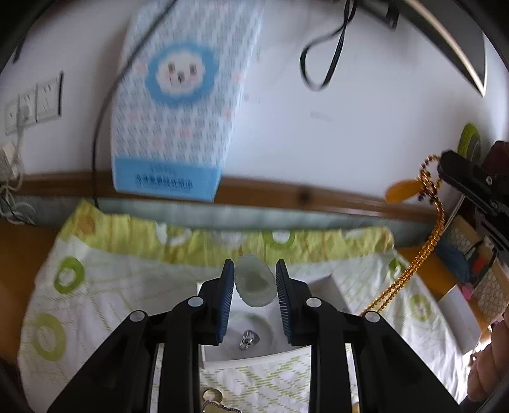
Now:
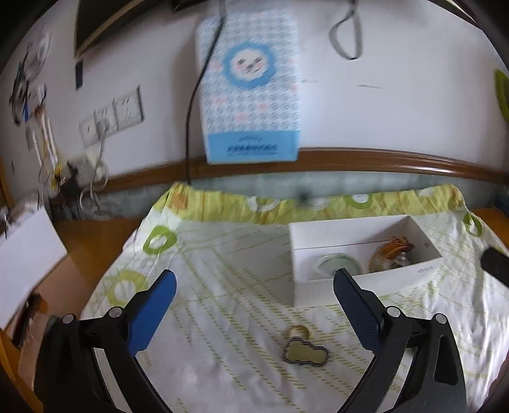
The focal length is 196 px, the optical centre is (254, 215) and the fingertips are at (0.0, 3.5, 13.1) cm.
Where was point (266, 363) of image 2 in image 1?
out of view
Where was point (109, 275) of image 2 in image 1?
[29, 319]
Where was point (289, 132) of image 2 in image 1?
[210, 170]
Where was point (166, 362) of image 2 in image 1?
out of view
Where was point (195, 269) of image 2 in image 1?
[105, 318]
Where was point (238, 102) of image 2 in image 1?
[157, 122]
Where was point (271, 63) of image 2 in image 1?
[208, 78]
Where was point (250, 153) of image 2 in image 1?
[162, 186]
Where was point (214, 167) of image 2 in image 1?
[122, 193]
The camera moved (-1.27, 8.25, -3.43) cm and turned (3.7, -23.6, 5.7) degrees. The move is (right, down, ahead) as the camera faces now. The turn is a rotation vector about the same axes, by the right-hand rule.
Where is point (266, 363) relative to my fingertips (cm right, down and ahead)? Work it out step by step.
In image 1: out of view, so can't triangulate
Estimated depth ≈ 13.9 cm
Right of the camera ≈ 1.1 cm
Down from the camera ≈ 13.3 cm
Offset = (right, down, depth) - fingertips = (1.1, 13.3, 13.9) - (0.0, 3.5, 13.1) = (1.1, 9.8, 0.8) cm
Between the fingers? no
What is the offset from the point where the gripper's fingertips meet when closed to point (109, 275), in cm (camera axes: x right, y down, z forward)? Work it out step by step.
In image 1: (29, 319)
Lens distortion: too large to triangulate
Estimated depth ≈ 21.2 cm
Right of the camera ≈ -20.6 cm
Down from the camera ≈ 8.5 cm
Offset = (right, down, depth) - fingertips = (-20.6, 8.5, 21.2) - (0.0, 3.5, 13.1) = (-20.6, 5.0, 8.1) cm
Between the fingers? no
